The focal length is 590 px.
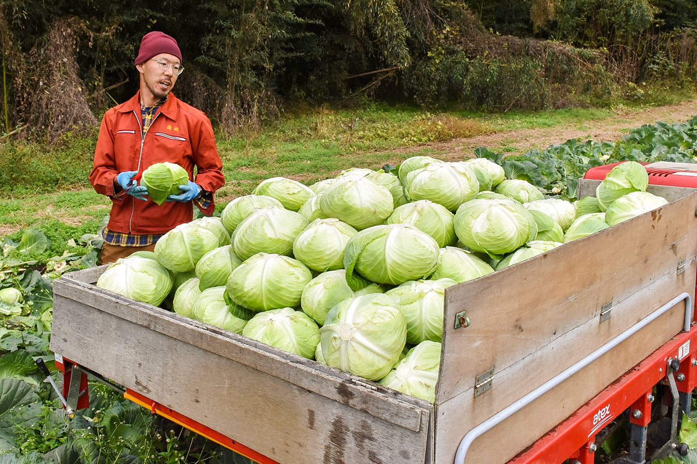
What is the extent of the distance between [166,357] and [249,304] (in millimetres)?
388

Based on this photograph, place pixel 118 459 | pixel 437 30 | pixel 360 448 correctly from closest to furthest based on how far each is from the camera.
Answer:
pixel 360 448 < pixel 118 459 < pixel 437 30

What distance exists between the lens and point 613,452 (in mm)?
3303

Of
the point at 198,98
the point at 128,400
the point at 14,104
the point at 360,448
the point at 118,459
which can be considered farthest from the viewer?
the point at 198,98

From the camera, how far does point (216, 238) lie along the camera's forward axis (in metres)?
3.01

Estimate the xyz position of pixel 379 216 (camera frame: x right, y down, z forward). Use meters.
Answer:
(0.15, -0.07, 2.83)

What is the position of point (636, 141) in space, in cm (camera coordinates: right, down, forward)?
(568, -179, 1158)

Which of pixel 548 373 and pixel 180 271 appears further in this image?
pixel 180 271

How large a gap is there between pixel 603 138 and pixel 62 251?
13.4m

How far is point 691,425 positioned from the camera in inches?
125

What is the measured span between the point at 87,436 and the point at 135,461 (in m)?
0.26

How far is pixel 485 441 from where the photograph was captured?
188 cm

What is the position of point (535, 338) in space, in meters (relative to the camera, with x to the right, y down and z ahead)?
(0.64, 0.37, 2.02)

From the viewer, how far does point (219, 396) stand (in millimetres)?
2168

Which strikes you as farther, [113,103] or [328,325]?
[113,103]

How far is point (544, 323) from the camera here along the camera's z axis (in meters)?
2.04

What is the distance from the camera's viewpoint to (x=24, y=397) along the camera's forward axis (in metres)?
3.22

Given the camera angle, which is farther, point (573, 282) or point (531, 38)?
point (531, 38)

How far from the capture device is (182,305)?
9.08ft

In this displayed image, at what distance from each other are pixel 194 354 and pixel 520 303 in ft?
3.97

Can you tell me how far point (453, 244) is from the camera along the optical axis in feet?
9.34

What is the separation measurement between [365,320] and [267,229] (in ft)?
2.87

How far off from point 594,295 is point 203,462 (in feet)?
6.66
